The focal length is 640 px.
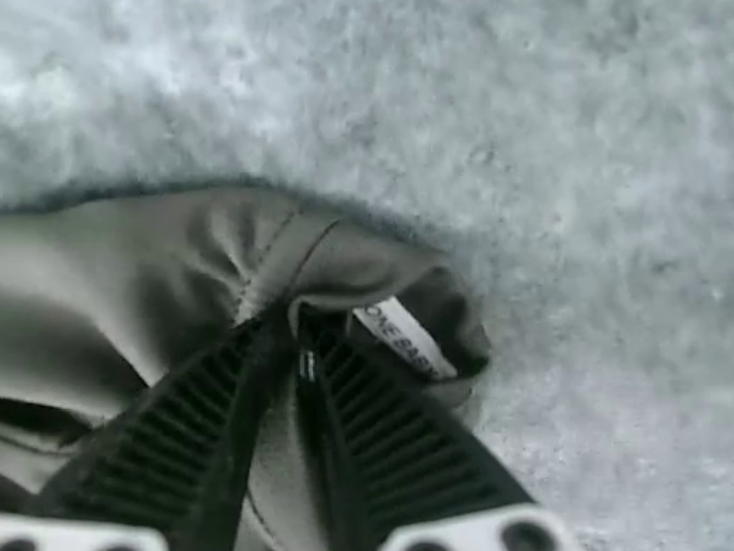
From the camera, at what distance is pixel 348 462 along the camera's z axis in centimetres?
9.5

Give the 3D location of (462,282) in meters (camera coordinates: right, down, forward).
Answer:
(0.019, 0.001, 0.130)

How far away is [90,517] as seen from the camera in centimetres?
8.0

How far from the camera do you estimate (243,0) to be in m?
0.095

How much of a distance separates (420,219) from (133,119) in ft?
0.181

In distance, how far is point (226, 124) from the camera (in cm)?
10.9

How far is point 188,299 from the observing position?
0.126 m

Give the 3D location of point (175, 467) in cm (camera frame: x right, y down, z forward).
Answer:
(-2.7, 2.7, 9.1)

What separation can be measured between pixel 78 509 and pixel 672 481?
0.155 m

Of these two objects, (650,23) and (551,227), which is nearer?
(650,23)

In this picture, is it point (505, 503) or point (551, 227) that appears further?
point (551, 227)

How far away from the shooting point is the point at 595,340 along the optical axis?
0.471 ft

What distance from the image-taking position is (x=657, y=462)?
173 millimetres

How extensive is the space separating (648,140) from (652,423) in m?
0.081

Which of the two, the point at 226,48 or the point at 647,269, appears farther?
the point at 647,269

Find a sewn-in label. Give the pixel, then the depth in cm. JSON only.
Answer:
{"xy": [405, 337], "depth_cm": 13.0}

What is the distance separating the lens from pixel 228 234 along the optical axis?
0.385ft

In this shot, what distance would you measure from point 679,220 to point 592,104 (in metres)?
0.032
